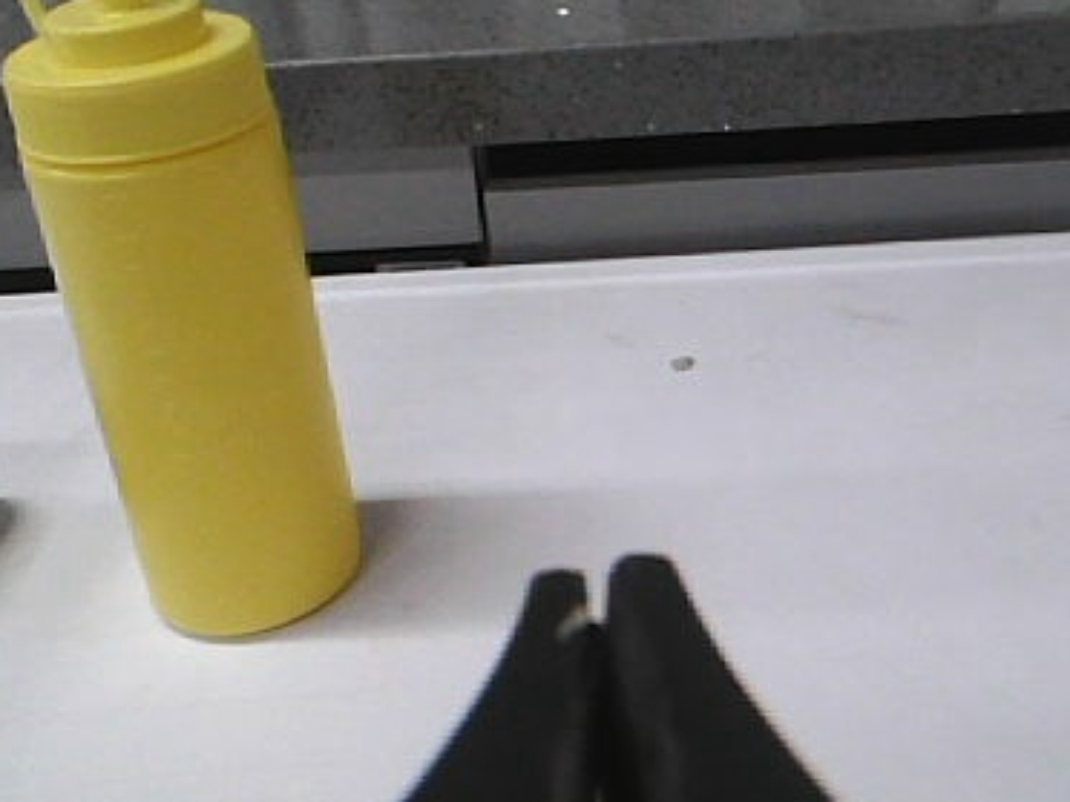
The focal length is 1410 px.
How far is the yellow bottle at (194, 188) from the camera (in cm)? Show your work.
True size ≈ 6.2 cm
Endpoints: (40, 233), (289, 162)
Apparent size = sqrt((289 - 40)^2 + (233 - 162)^2) = 259 px
Depth = focal length * true size / apparent size = 1410 * 6.2 / 259 = 33.8 cm
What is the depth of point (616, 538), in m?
0.43
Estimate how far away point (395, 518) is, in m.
0.44
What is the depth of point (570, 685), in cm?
9.1
